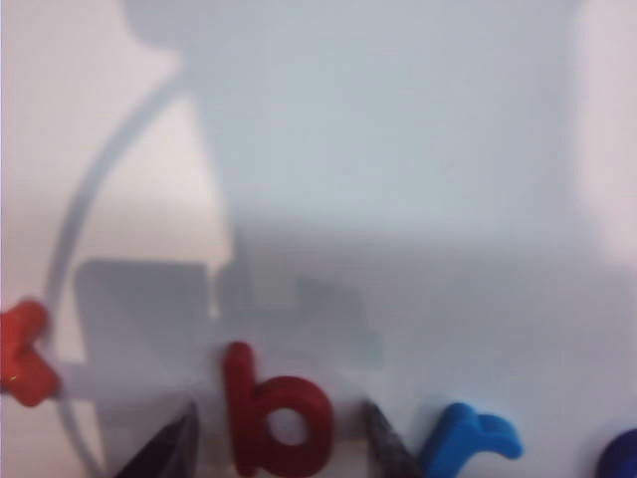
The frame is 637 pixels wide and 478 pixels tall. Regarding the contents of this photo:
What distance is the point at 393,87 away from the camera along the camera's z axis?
0.269 feet

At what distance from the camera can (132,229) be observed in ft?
0.307

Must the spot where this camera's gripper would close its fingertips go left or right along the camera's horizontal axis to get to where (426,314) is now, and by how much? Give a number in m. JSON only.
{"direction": "right", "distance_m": 0.031}

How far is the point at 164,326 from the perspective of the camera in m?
0.100

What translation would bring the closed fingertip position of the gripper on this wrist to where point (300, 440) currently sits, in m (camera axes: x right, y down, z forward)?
(0.003, 0.011, 0.012)

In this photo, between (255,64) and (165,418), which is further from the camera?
(165,418)

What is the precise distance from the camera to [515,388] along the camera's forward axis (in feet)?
0.328

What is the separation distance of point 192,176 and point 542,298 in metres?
0.075

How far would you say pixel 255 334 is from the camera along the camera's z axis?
10.0 centimetres

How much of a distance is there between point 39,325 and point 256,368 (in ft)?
0.157

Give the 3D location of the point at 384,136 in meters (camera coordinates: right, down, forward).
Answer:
(0.011, -0.019, 0.085)

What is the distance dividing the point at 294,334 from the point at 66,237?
5.2 centimetres

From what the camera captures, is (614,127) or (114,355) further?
(114,355)

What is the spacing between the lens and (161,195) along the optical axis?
0.091m

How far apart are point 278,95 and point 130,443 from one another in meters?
0.090

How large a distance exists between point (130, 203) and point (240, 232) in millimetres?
23

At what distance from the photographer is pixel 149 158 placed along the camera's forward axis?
8.9cm

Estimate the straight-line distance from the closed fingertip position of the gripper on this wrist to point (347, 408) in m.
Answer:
0.017

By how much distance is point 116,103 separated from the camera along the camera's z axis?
3.38 inches

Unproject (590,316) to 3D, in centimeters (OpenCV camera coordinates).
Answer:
(5.5, 1.6, 9.4)

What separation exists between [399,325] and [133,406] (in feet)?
0.215

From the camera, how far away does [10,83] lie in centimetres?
8.6

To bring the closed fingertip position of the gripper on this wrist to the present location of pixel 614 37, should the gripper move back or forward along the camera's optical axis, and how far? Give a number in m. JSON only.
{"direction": "back", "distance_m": 0.018}

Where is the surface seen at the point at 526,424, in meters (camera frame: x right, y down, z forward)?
(0.046, 0.042, 0.103)

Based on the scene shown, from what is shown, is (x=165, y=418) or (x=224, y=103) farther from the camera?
(x=165, y=418)
